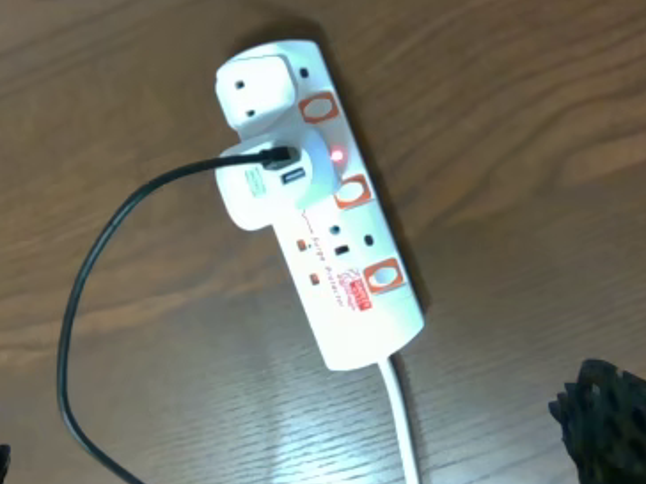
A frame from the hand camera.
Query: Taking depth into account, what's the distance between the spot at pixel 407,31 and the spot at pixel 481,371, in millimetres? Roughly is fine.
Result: 219 mm
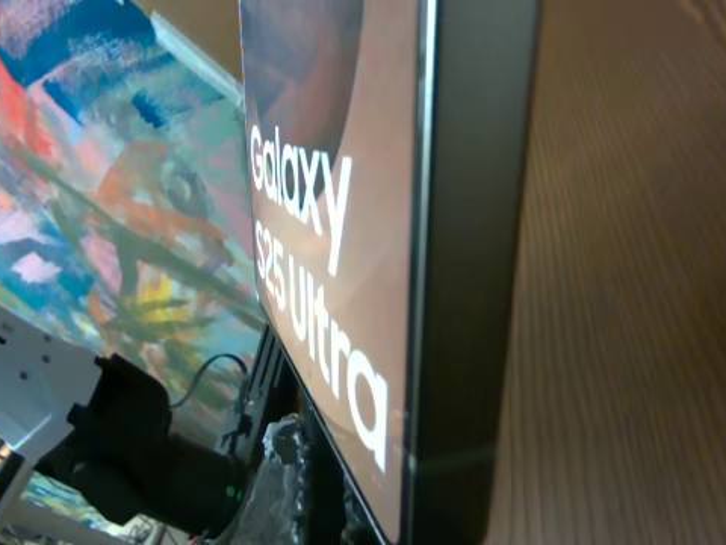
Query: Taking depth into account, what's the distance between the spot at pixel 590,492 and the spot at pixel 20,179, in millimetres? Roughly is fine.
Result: 1121 mm
